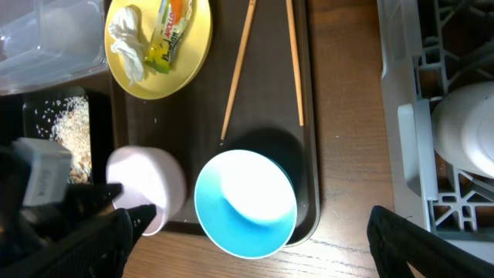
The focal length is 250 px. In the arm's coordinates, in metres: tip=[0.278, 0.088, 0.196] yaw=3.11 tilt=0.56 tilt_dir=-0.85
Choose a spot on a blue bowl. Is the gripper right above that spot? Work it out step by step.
Blue bowl: at (244, 196)
Where the gripper would land: (315, 164)
Gap right in the image ~ -0.087 m
Gap up in the image ~ -0.045 m
Image right, in the arm's axes = (cos(yaw), sin(yaw)) = (cos(3.11), sin(3.11)) = (-1.000, 0.032)
Image up, in the arm's axes = (-sin(yaw), cos(yaw)) = (-0.032, -1.000)
Move = gap right * image right + gap up * image up = -0.087 * (-1.000, 0.032) + (-0.045) * (-0.032, -1.000) = (0.088, 0.042) m
New position = tip + move = (0.278, 0.088) + (0.088, 0.042) = (0.366, 0.130) m
Length of the move = sqrt(0.088**2 + 0.042**2) = 0.098 m
Lined up (within 0.02 m)? 0.098 >= 0.02, so no
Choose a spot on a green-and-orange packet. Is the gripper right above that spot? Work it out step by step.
Green-and-orange packet: at (170, 35)
Where the gripper would land: (315, 164)
Gap right in the image ~ -0.193 m
Gap up in the image ~ 0.167 m
Image right, in the arm's axes = (cos(yaw), sin(yaw)) = (cos(3.11), sin(3.11)) = (-1.000, 0.032)
Image up, in the arm's axes = (-sin(yaw), cos(yaw)) = (-0.032, -1.000)
Move = gap right * image right + gap up * image up = -0.193 * (-1.000, 0.032) + 0.167 * (-0.032, -1.000) = (0.188, -0.173) m
New position = tip + move = (0.278, 0.088) + (0.188, -0.173) = (0.466, -0.085) m
Length of the move = sqrt(0.188**2 + (-0.173)**2) = 0.255 m
Lined up (within 0.02 m)? 0.255 >= 0.02, so no
